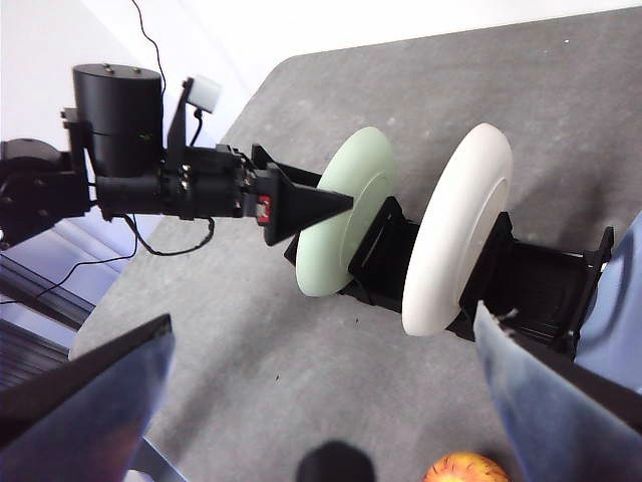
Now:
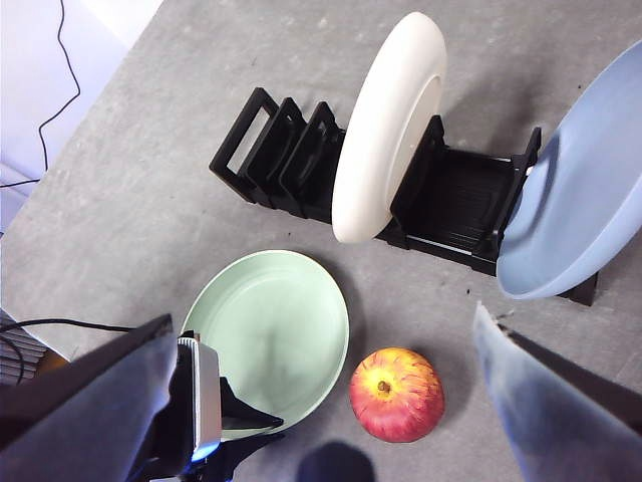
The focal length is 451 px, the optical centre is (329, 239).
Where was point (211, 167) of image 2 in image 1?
[285, 254]
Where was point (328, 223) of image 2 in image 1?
[396, 312]
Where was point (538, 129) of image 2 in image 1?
[610, 228]
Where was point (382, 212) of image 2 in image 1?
[451, 306]
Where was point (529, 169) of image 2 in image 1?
[603, 265]
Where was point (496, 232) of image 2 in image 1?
[571, 333]
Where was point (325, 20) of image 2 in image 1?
[394, 119]
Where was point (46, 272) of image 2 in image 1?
hidden
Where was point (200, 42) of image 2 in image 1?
[279, 139]
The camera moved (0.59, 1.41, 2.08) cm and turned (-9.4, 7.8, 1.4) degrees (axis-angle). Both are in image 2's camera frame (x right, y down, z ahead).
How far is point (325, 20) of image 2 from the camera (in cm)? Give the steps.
In image 1: (394, 119)
Lens distortion: small
Without the rotation = (394, 119) rotated by (9.4, -7.8, -1.4) degrees = (330, 36)
Parallax in y = 36 - 20 = 16 px
Pixels from centre = 36 - 239 = -203 px
Depth = (focal length · move down - pixels from centre · move ahead) / parallax = (451 · 1.41 - (-203) · 2.08) / 16 = (635.91 - (-422.24)) / 16 = 1058.15 / 16 = 66.1 cm
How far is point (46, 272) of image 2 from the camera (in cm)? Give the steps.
In image 1: hidden, so can't triangulate
Depth ≈ 68.2 cm
